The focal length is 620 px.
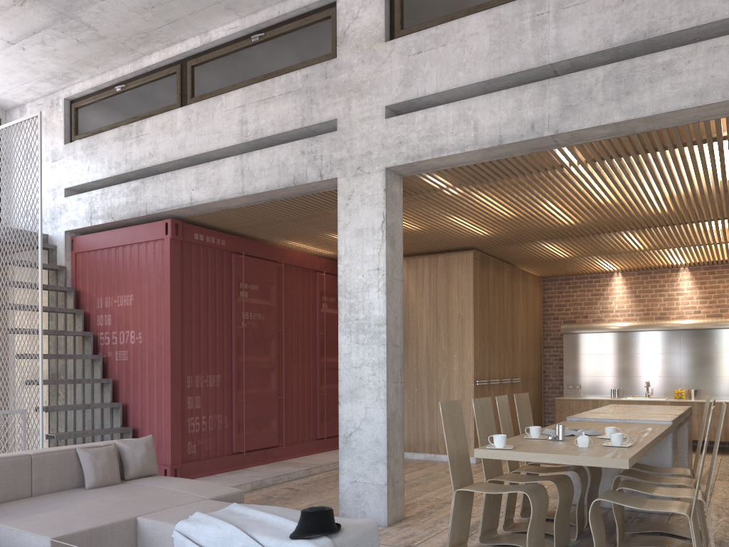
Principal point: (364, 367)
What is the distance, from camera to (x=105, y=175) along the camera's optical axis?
7741mm

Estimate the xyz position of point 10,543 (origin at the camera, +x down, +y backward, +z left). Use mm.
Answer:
(1110, -3936, 2233)

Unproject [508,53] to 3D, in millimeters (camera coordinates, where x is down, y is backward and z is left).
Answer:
(-2543, -5050, -1166)

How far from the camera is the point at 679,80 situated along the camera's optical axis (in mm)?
4401

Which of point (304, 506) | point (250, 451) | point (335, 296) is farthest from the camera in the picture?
point (335, 296)

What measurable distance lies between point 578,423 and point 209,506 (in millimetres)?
3701

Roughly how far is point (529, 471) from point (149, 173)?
5.61 m

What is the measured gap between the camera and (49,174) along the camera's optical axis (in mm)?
8358

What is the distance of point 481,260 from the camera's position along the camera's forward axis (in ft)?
31.8

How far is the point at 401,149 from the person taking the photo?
5564 millimetres

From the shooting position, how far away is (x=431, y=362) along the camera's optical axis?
9726mm

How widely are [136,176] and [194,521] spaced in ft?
17.3

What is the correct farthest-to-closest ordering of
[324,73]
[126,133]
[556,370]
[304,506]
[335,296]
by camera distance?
[556,370] → [335,296] → [126,133] → [304,506] → [324,73]

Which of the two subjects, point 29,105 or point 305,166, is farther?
point 29,105

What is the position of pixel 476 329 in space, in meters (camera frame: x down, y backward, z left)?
(-0.58, -9.50, -1.71)

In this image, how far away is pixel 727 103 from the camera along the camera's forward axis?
14.1ft

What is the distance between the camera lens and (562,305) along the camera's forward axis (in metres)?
12.6

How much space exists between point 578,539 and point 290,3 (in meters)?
5.75

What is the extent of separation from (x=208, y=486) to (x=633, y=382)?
8928mm

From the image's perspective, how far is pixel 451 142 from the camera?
5.31 metres

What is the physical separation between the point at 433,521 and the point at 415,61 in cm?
415

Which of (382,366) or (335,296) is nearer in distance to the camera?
(382,366)
